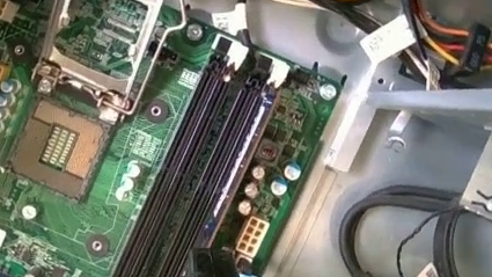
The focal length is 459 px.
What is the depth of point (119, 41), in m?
0.226
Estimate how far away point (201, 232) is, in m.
0.225
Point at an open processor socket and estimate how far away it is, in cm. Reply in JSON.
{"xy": [60, 147], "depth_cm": 22.9}
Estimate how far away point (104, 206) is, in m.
0.231
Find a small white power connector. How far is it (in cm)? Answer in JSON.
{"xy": [249, 239], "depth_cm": 22.0}
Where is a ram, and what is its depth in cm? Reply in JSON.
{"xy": [240, 153], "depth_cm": 20.2}
